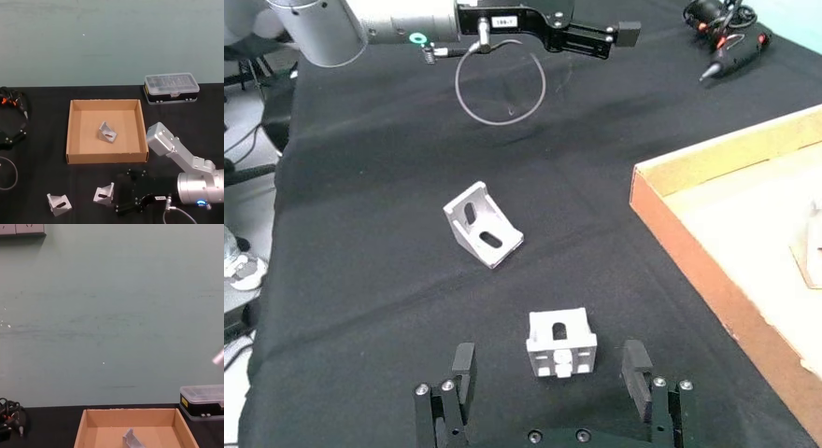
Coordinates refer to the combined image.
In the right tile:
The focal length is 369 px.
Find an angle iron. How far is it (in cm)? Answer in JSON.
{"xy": [561, 342], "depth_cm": 18.3}
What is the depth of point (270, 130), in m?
1.388
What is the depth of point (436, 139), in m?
0.377
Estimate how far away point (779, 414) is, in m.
0.187
